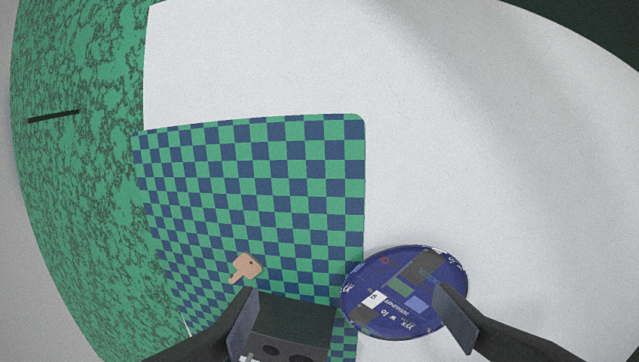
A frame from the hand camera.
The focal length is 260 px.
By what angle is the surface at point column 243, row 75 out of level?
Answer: ~0°
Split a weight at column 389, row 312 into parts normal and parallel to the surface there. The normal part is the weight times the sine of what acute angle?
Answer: ~90°
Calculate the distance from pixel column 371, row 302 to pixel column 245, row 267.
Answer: ~5.5 inches
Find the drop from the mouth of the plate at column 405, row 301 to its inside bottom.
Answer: ~0.4 inches
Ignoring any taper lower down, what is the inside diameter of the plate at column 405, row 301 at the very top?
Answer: ~5.1 inches
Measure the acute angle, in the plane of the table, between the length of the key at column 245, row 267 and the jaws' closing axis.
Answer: ~46°
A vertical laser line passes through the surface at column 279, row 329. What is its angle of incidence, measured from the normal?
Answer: ~90°
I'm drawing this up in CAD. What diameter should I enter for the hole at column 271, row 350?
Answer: ~0.7 inches
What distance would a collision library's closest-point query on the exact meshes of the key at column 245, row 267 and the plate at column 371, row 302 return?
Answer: ~3.3 inches
